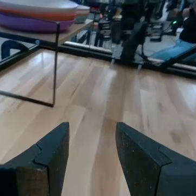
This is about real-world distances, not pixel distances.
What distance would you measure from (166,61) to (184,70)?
8.7cm

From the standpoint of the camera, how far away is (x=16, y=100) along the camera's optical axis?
0.39m

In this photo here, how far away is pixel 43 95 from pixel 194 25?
5.898ft

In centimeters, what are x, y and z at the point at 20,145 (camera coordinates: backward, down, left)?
(-28.0, 7.9, 13.0)

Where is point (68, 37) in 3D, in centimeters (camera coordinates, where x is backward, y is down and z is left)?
(-39.2, -13.6, 6.6)

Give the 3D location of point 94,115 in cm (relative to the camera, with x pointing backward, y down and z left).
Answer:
(-39.4, 3.9, 0.9)

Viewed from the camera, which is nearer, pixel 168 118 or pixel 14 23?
pixel 14 23

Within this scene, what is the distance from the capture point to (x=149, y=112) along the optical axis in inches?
17.70

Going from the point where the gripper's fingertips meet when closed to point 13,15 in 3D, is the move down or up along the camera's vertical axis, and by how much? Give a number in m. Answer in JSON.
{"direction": "up", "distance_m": 0.170}

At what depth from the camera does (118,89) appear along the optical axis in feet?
1.74

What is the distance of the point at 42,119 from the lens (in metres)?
0.35

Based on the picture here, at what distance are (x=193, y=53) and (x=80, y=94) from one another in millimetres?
525

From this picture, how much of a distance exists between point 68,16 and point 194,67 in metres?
0.68

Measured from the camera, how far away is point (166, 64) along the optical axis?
29.71 inches

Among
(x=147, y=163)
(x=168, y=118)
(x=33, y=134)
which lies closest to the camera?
(x=147, y=163)

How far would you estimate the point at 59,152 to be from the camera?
0.07 meters

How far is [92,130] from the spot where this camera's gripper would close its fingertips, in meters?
0.24

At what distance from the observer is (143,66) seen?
0.75 metres

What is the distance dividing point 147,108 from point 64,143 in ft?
1.34

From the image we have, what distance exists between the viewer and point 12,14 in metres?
0.30

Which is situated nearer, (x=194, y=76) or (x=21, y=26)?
(x=21, y=26)

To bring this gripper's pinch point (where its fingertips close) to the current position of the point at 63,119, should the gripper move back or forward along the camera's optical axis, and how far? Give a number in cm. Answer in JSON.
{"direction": "forward", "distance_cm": 25.4}

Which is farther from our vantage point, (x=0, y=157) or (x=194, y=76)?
(x=194, y=76)

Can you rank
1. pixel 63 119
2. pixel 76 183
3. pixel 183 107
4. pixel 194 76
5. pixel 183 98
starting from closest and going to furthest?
pixel 76 183, pixel 63 119, pixel 183 107, pixel 183 98, pixel 194 76

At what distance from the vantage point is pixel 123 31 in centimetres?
52.2

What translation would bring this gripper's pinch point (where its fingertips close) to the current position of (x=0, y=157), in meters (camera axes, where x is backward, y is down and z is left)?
(-0.143, 0.071, 0.146)

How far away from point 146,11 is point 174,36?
1.51 m
